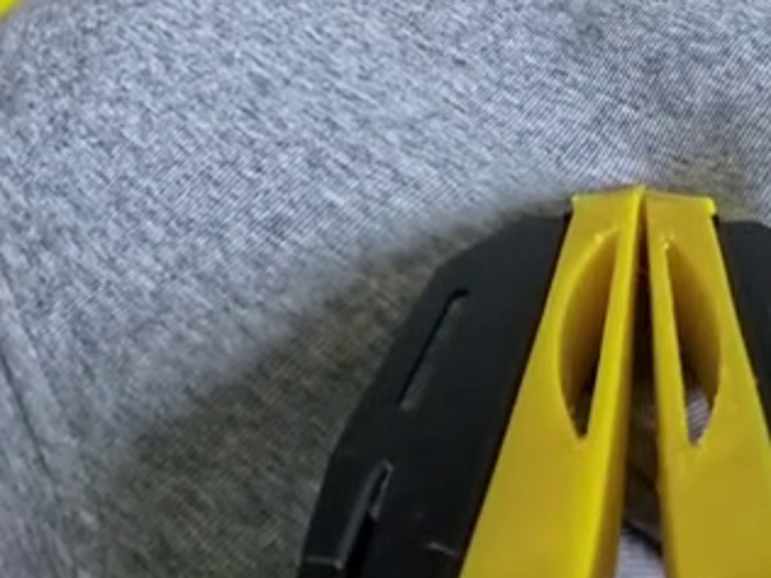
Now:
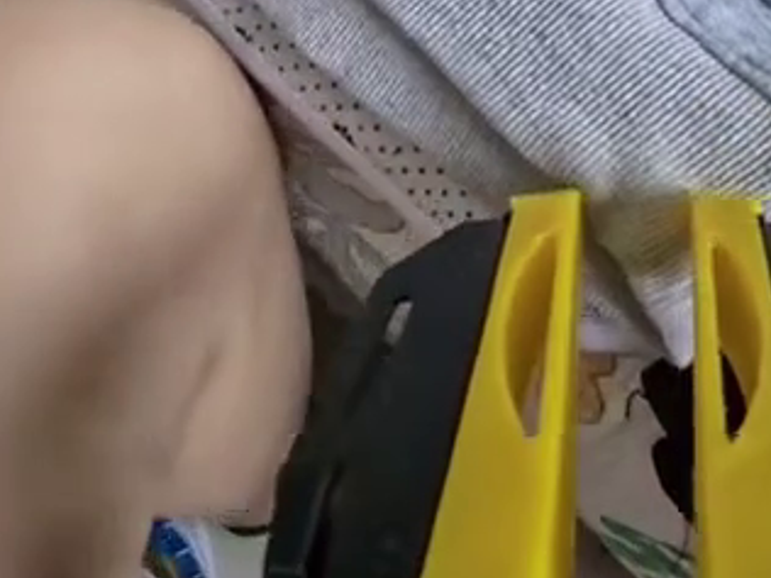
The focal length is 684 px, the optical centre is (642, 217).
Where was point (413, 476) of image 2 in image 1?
on the gripper
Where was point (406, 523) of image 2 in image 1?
on the gripper
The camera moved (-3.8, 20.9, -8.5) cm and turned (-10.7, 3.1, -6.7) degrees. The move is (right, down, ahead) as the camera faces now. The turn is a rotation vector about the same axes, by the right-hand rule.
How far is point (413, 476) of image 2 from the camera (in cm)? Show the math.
Match in image 1: it moves with the camera, so can't triangulate
Depth by eye ≈ 7.1 cm
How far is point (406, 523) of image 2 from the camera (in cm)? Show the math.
Match in image 1: it moves with the camera, so can't triangulate
Depth by eye ≈ 6.7 cm
